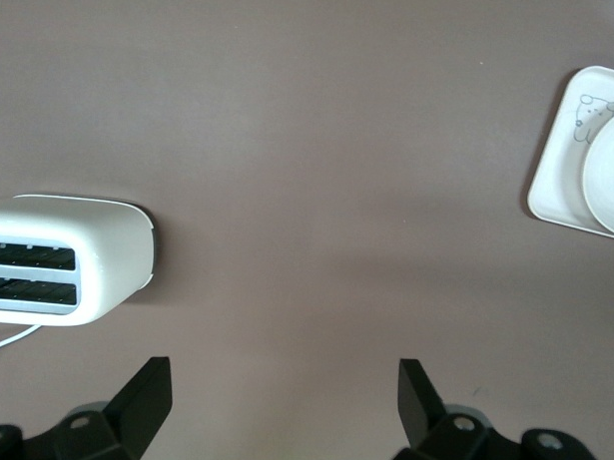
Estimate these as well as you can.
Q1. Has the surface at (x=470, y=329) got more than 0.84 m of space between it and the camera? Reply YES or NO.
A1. NO

